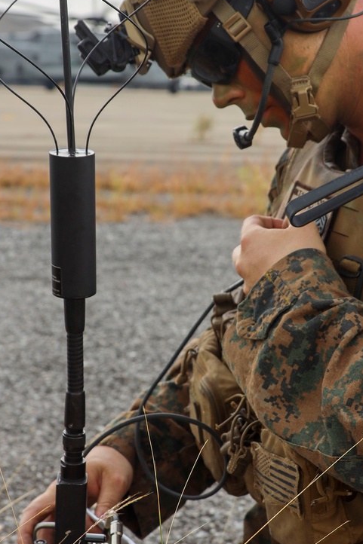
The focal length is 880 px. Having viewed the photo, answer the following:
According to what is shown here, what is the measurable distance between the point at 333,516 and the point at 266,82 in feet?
3.27

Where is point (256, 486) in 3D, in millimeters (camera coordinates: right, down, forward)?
(186, 535, 2161)

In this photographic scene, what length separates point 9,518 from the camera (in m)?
4.07

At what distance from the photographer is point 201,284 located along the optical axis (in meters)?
8.70

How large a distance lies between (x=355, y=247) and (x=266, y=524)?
686 millimetres

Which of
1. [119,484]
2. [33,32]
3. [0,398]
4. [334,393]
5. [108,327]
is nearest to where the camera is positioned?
[334,393]

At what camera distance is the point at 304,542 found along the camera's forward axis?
197 cm

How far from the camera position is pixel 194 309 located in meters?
7.81

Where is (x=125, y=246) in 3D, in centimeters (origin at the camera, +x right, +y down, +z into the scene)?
(-67, -30, 1062)

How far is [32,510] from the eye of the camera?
88.8 inches

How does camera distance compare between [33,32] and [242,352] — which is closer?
[242,352]

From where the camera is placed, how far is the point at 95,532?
2.05 metres

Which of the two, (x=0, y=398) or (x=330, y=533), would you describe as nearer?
(x=330, y=533)

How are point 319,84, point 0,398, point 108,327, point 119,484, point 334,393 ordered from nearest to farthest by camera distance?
point 334,393, point 319,84, point 119,484, point 0,398, point 108,327

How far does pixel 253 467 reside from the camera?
2164 millimetres

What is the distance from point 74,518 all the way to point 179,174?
15.9 metres

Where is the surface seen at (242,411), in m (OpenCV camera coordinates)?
(0.16, 0.36, 2.23)

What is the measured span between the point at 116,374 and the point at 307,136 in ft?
13.8

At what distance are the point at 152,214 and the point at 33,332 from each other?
19.9 ft

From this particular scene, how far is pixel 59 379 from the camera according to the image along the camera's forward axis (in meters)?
6.06

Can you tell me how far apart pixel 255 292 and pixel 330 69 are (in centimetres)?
56

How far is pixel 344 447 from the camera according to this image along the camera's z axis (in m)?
1.71
